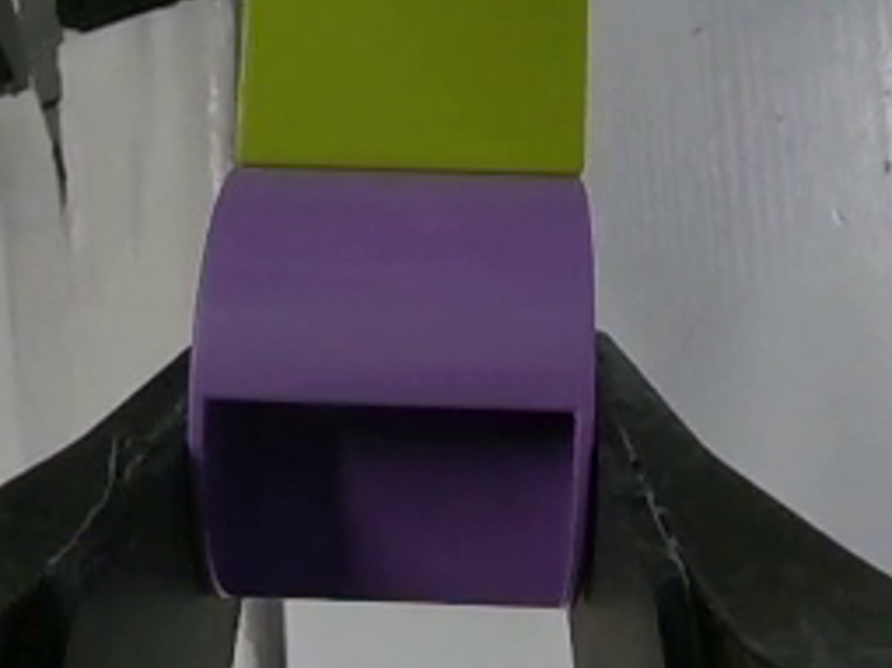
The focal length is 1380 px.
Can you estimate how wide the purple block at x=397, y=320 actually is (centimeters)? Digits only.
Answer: 3.1
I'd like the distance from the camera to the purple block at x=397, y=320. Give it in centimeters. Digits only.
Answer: 10.8
